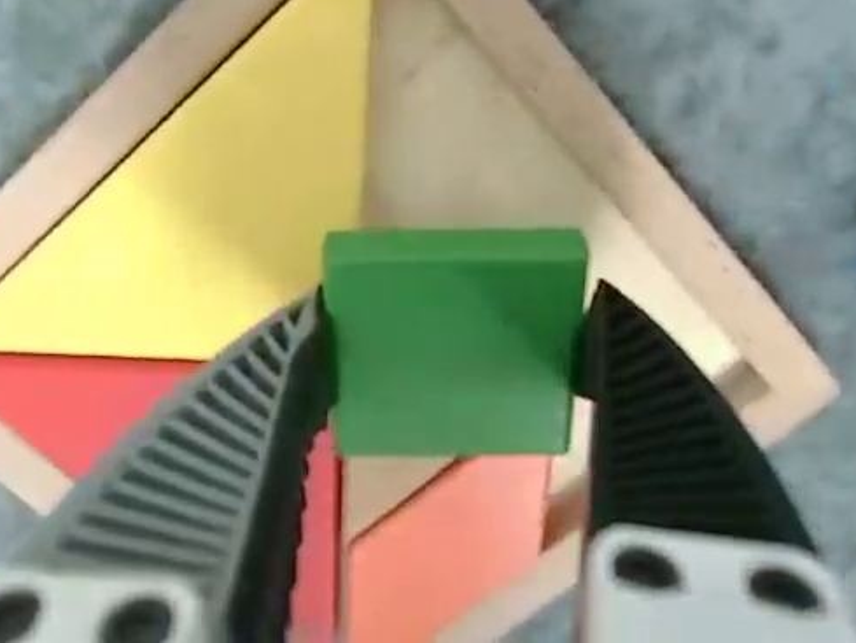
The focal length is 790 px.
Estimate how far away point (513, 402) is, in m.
0.120
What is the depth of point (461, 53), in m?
0.117
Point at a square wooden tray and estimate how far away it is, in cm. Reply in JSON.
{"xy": [603, 144], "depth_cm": 11.8}
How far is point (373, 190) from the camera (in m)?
0.126
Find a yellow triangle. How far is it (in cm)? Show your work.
Position in the image: (207, 212)
Edges: (152, 133), (303, 288)
Size in the image = sqrt((303 - 152)^2 + (288 - 133)^2) = 216 px
Physical size: about 3.2 cm
Distance from the camera = focal length * physical size / size in the image = 790 * 3.2 / 216 = 11.7 cm
